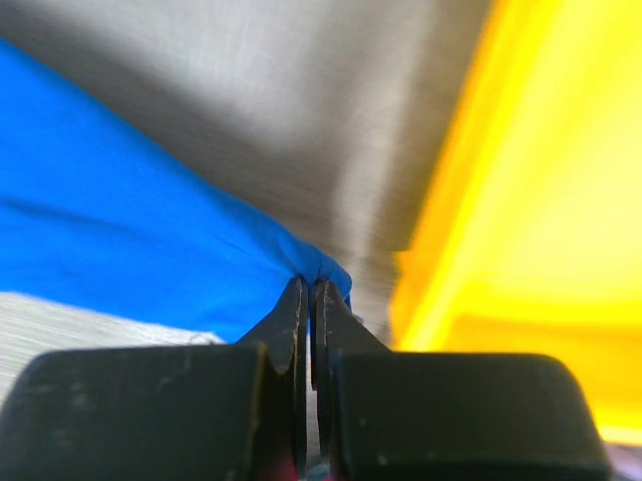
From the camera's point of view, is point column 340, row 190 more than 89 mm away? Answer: Yes
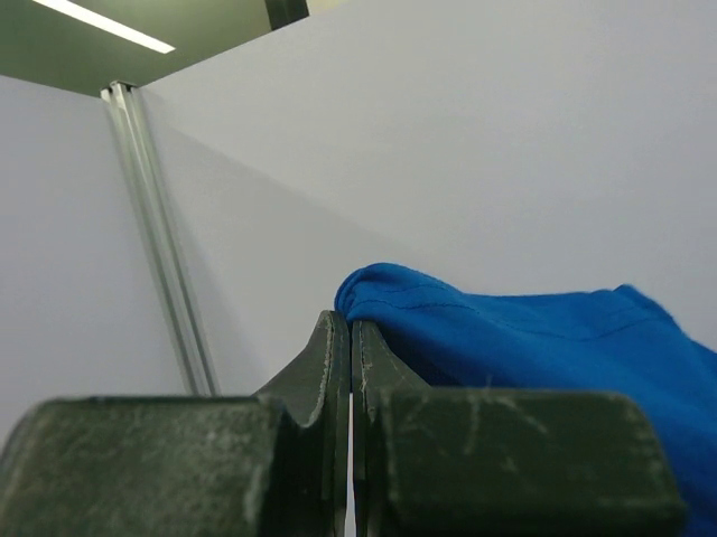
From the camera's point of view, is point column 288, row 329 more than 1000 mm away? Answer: No
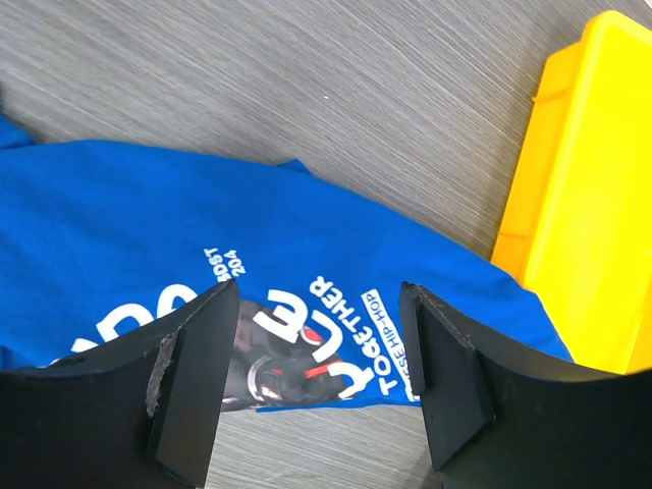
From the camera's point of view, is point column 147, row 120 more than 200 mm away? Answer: Yes
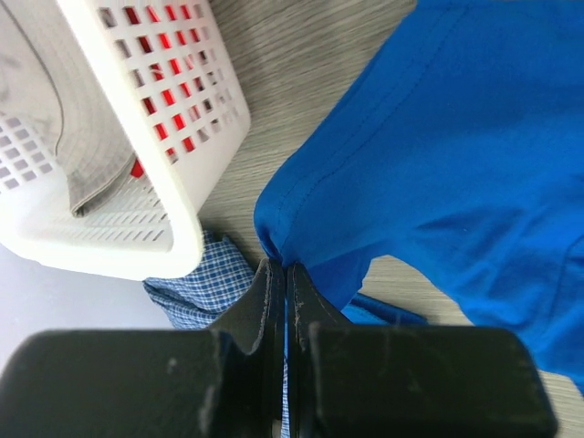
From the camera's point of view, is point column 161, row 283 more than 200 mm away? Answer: Yes
